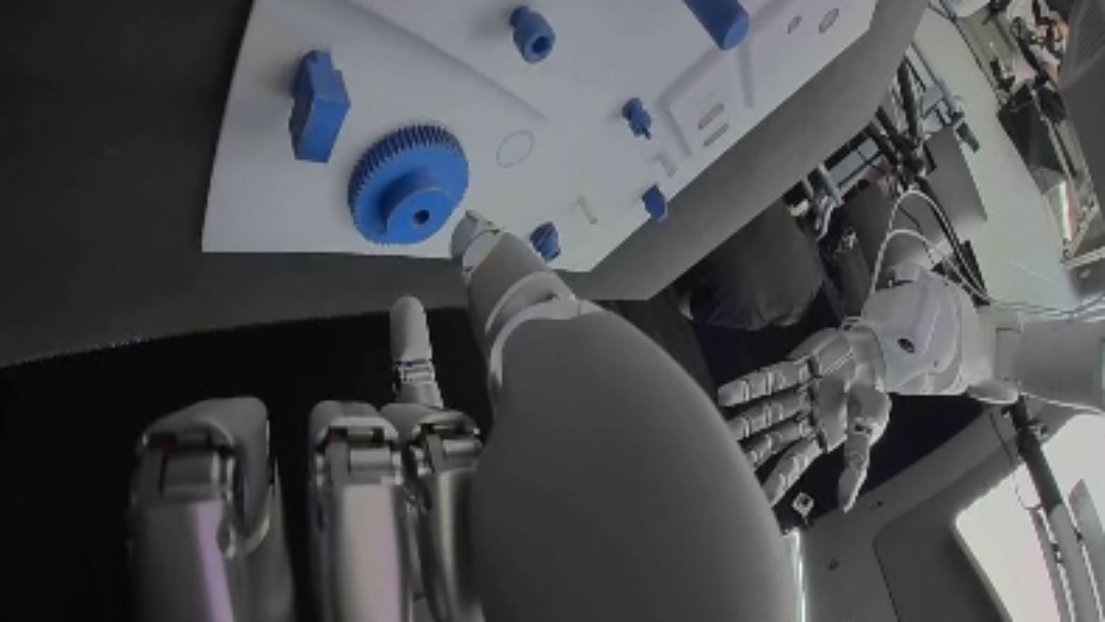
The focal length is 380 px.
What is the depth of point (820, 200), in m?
1.163
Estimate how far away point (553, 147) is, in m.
0.198
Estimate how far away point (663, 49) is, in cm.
16.4
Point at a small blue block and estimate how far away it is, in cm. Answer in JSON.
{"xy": [318, 107], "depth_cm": 9.3}
